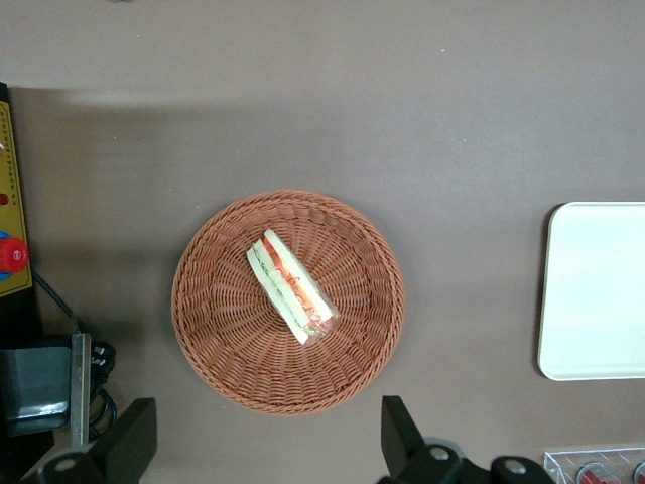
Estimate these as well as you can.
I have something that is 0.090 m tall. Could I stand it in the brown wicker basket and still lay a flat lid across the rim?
no
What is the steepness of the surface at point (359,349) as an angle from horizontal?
roughly 49 deg
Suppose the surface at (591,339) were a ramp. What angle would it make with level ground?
roughly 1 deg
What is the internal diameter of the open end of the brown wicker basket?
roughly 0.273 m
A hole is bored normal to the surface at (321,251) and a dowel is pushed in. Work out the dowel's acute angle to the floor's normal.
roughly 5 deg
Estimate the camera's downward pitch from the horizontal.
roughly 83 deg
